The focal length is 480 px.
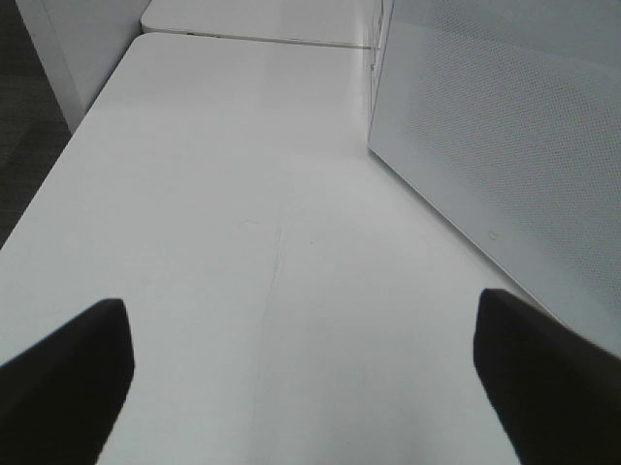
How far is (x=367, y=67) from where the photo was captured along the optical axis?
67.4 centimetres

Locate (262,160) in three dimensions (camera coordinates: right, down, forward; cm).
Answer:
(-5.2, -5.7, 53.6)

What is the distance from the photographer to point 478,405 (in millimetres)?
363

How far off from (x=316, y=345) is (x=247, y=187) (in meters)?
0.19

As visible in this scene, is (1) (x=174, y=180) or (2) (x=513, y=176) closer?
(2) (x=513, y=176)

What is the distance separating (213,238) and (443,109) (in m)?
0.24

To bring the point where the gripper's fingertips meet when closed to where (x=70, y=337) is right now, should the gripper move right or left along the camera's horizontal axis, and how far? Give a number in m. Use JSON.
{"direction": "left", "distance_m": 0.047}

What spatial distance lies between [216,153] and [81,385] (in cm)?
45.9

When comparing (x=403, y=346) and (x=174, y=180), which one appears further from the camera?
(x=174, y=180)

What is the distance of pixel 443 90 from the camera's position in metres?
0.41

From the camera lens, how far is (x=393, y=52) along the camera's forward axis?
44.4 cm

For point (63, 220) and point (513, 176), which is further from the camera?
point (63, 220)

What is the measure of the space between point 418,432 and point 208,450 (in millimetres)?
149

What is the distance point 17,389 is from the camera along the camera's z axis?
7.9 centimetres

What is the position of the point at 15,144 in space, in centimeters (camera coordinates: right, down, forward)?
(-91.9, -20.9, 151.4)

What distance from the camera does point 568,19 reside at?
298mm

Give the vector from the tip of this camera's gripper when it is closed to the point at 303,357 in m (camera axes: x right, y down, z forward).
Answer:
(-0.004, 0.085, 0.261)

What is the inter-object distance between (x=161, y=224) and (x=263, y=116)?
0.651 ft

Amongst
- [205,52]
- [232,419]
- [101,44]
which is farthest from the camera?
[205,52]

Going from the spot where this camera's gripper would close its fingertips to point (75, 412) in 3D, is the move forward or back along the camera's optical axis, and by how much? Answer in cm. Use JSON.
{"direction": "back", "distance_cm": 2.7}

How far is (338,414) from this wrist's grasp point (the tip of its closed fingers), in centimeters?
26.1

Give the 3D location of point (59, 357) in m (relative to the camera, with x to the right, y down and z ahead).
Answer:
(-0.046, 0.027, 0.089)

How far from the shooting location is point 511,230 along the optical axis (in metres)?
0.41

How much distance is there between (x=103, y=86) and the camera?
627mm

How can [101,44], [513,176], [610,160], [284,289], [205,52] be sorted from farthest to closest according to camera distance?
[205,52] → [101,44] → [284,289] → [513,176] → [610,160]

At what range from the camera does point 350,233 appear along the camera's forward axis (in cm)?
47.0

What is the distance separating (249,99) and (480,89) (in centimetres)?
32.0
